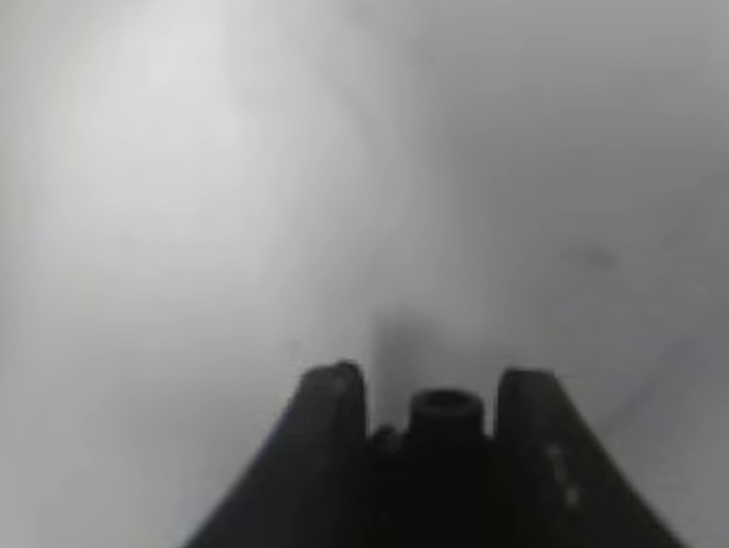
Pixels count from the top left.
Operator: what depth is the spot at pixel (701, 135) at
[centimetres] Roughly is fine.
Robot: 15 centimetres.
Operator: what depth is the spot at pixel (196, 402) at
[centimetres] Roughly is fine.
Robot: 16 centimetres.
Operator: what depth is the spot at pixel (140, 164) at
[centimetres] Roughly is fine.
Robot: 16 centimetres.
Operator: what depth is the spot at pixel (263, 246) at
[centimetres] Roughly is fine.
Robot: 16 centimetres.
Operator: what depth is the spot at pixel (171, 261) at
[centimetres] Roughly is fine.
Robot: 16 centimetres.
